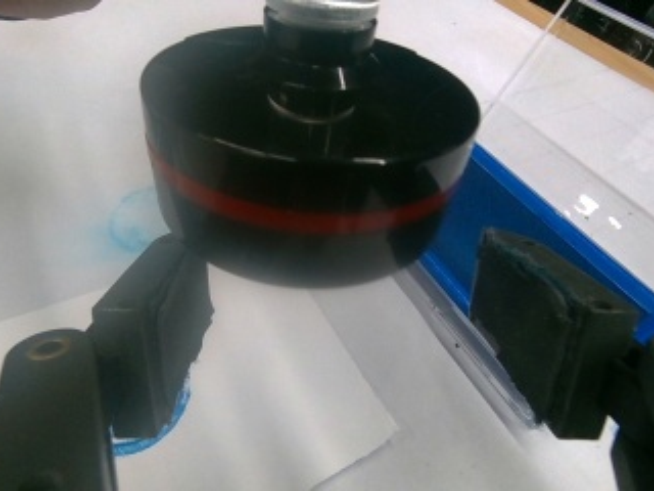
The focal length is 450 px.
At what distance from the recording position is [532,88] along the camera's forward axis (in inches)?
13.52

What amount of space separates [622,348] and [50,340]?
88 mm

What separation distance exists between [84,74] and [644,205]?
353 mm

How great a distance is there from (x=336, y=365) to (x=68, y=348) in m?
0.119

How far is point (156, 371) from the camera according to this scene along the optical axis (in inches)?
2.75

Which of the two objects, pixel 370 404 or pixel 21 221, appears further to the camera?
pixel 21 221

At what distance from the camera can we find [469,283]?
0.189 meters

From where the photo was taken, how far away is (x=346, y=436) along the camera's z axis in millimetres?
154

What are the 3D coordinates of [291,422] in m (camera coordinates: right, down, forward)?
(-0.013, 0.062, 0.154)

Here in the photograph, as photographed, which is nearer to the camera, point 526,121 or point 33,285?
point 33,285

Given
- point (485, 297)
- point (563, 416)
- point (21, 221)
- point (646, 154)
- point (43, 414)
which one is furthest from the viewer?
point (646, 154)

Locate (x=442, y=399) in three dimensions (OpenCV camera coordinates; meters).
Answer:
(0.043, 0.058, 0.169)

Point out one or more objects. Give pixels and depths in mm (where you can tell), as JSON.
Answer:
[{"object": "red band", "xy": [307, 219]}, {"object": "white sheet", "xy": [283, 408], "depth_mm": 158}]

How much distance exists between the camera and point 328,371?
0.554 feet

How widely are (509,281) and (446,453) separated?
93mm

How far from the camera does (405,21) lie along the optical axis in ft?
1.299

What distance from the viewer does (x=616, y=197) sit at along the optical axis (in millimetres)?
267

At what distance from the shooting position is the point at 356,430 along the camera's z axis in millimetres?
156
